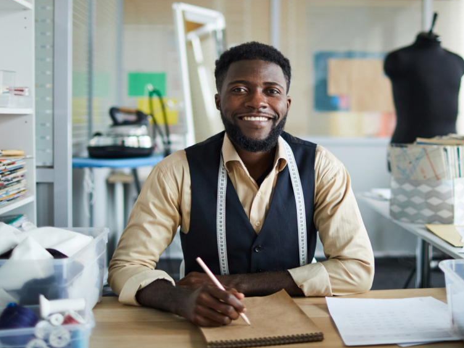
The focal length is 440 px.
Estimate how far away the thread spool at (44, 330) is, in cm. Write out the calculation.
Opposite edges: (49, 321), (35, 336)
True span ≈ 3.1 cm
Span in pixels = √((49 − 35)² + (336 − 321)²) = 21 px
Depth = focal length × true span ÷ span in pixels = 440 × 3.1 ÷ 21 = 65.0 cm
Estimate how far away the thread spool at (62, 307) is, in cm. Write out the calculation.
Opposite edges: (39, 306), (85, 306)
True span ≈ 7.8 cm
Span in pixels = 85 − 39 = 46 px
Depth = focal length × true span ÷ span in pixels = 440 × 7.8 ÷ 46 = 74.6 cm
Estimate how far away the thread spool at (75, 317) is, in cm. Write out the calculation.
Opposite edges: (62, 322), (85, 321)
True span ≈ 3.9 cm
Span in pixels = √((85 − 62)² + (322 − 321)²) = 23 px
Depth = focal length × true span ÷ span in pixels = 440 × 3.9 ÷ 23 = 74.6 cm
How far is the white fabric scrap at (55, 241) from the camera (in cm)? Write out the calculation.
Opposite edges: (16, 234), (92, 239)
True span ≈ 16.4 cm
Span in pixels = √((92 − 16)² + (239 − 234)²) = 76 px
Depth = focal length × true span ÷ span in pixels = 440 × 16.4 ÷ 76 = 94.9 cm
